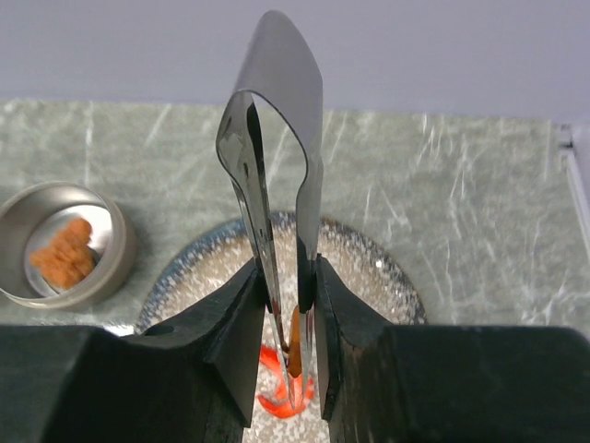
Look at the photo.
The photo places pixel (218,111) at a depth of 0.433 m.
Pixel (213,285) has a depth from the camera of 0.353 m.
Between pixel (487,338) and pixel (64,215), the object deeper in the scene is pixel (64,215).
